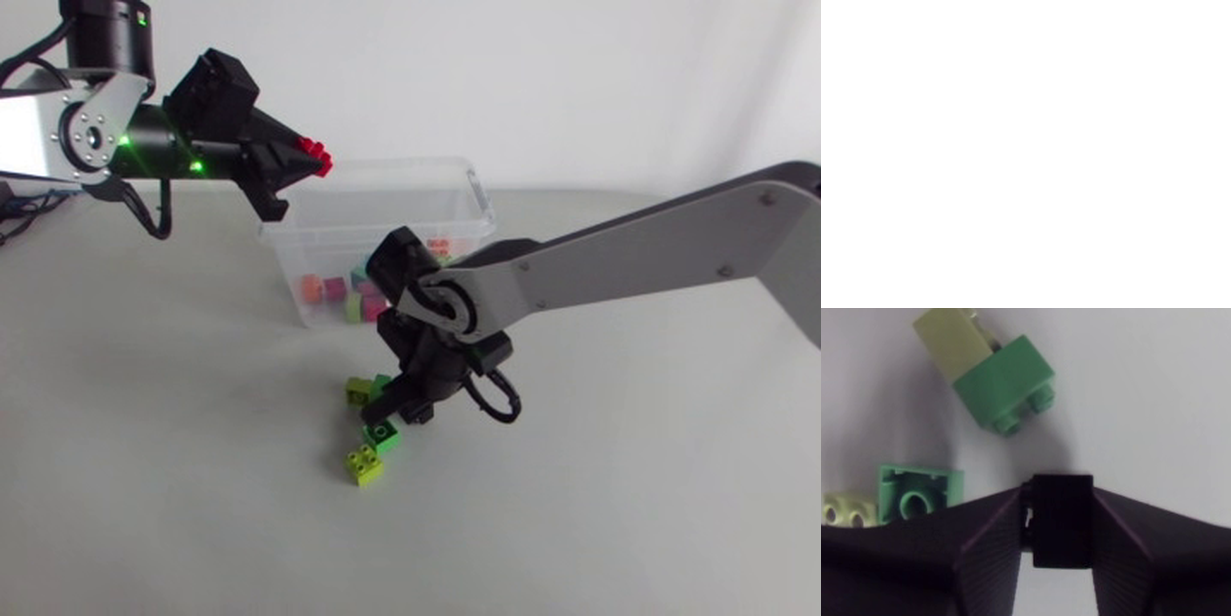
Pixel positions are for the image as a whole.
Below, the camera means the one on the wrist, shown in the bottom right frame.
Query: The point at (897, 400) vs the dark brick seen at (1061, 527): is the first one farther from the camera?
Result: yep
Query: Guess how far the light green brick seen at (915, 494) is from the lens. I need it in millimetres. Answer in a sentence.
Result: Seen from the camera, the light green brick seen at (915, 494) lies at a depth of 112 millimetres.
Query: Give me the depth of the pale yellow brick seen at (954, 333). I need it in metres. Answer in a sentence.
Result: The camera sees the pale yellow brick seen at (954, 333) at a depth of 0.100 metres.
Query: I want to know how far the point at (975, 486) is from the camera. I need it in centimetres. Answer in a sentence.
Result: The camera is separated from the point at (975, 486) by 13.1 centimetres.
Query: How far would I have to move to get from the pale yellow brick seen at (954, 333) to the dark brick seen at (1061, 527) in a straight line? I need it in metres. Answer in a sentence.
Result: The distance of the pale yellow brick seen at (954, 333) from the dark brick seen at (1061, 527) is about 0.077 metres.
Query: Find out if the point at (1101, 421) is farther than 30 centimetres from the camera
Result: nope
